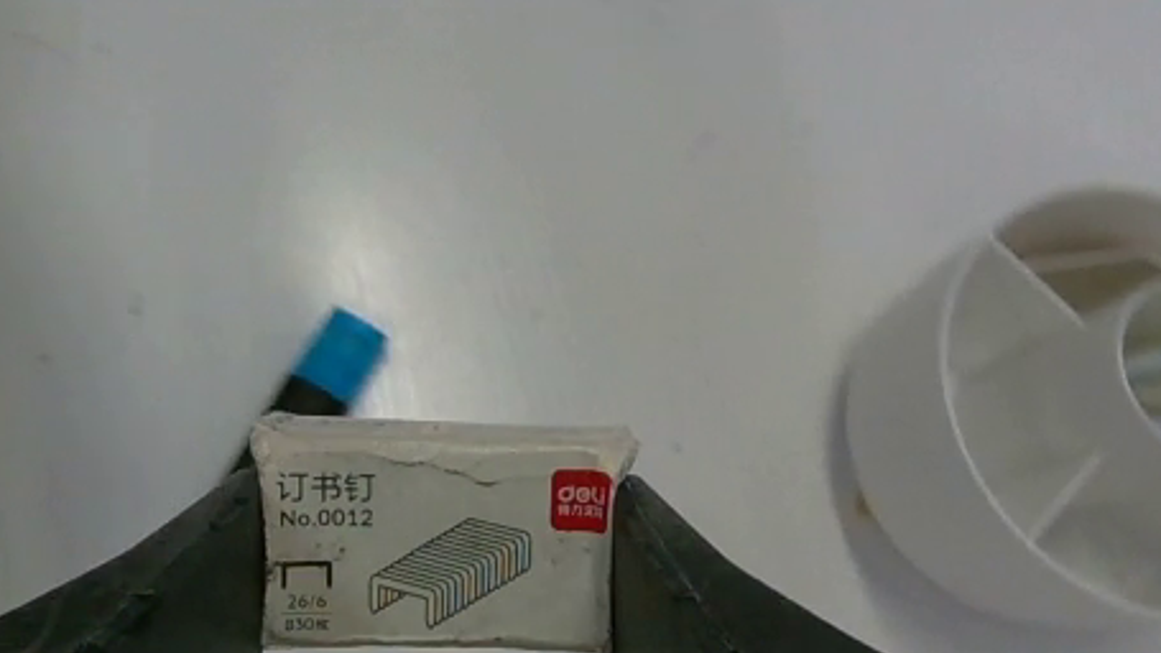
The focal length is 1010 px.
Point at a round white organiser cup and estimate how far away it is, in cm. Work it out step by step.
Location: (1011, 462)
Edges: (1057, 197), (1057, 621)
Size in pixels = 621 - 197 = 424 px
Real size ≈ 14.6 cm
Distance from the camera = focal length * real size / size in pixels = 1010 * 14.6 / 424 = 34.8 cm
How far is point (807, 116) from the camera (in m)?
0.452
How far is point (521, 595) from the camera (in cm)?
13.6
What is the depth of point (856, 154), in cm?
44.9
